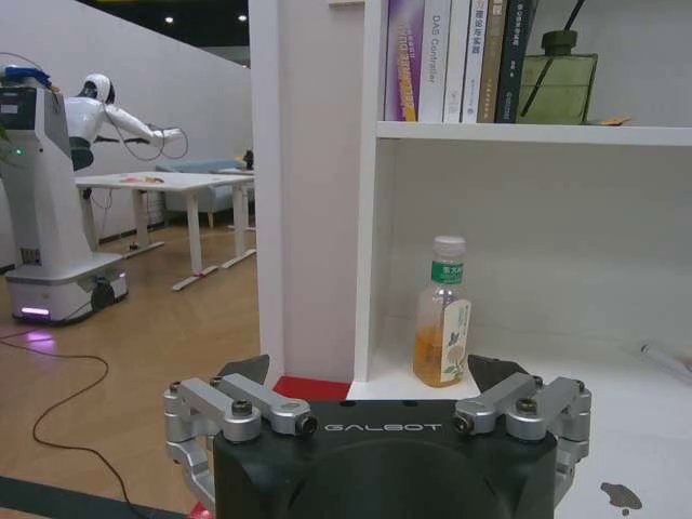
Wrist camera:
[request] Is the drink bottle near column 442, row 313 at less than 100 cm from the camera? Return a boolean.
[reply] True
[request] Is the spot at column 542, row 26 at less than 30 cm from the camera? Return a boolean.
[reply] False
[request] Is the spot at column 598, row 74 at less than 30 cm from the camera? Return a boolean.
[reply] False
